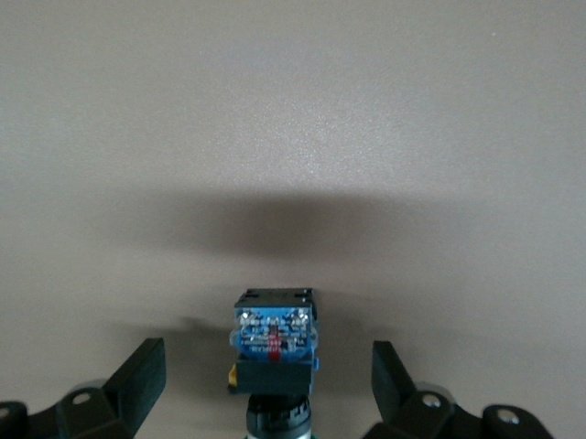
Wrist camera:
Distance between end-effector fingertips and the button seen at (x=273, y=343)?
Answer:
Around 1.9cm to the button seen at (x=273, y=343).
